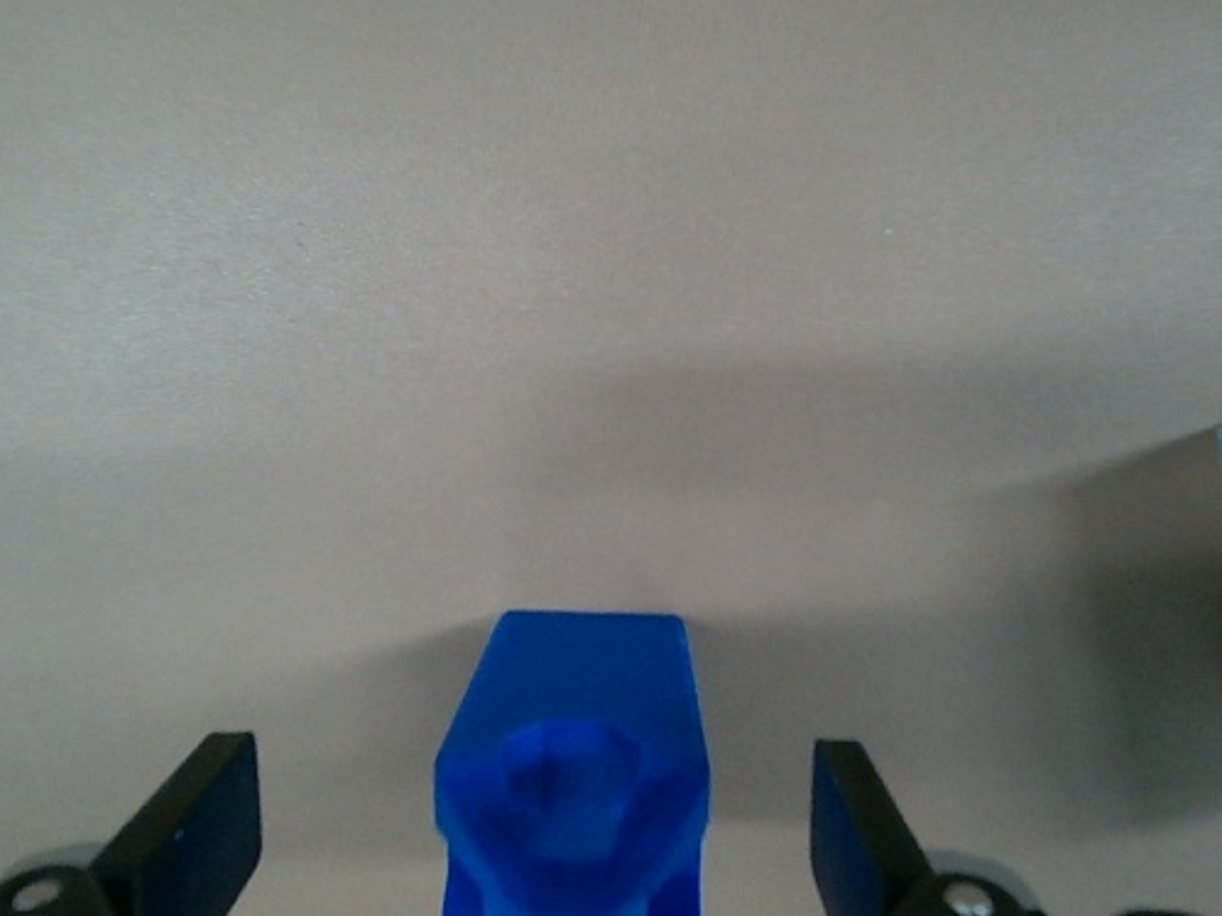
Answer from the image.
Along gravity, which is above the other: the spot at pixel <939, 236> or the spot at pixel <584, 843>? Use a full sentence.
The one that's higher is the spot at pixel <584, 843>.

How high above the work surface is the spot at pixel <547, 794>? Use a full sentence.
The spot at pixel <547, 794> is 7.3 centimeters above the work surface.

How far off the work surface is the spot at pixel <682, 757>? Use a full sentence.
Relative to the work surface, the height of the spot at pixel <682, 757> is 7.0 centimeters.

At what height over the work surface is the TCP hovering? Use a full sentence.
The tool tip's height over the work surface is 7.5 centimeters.

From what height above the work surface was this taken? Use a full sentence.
The lens's height over the work surface is 22.5 centimeters.

